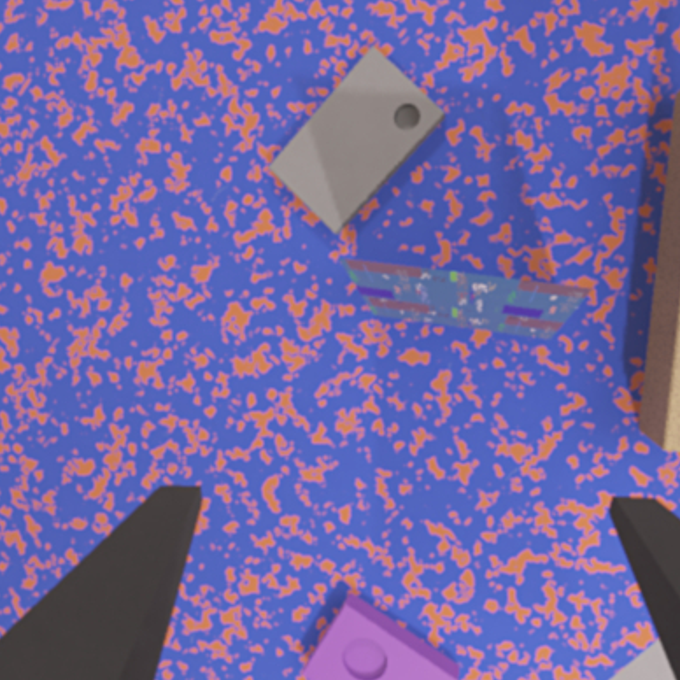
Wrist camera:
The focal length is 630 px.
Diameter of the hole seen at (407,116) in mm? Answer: 12mm.
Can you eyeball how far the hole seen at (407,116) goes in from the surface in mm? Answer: 7mm.
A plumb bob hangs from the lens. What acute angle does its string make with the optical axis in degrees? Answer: 13°.
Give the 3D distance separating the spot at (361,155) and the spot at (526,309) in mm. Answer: 113mm.
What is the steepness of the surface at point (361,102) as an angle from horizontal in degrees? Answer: 0°.
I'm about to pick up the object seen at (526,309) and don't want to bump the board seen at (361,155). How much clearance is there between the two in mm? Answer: 27mm.
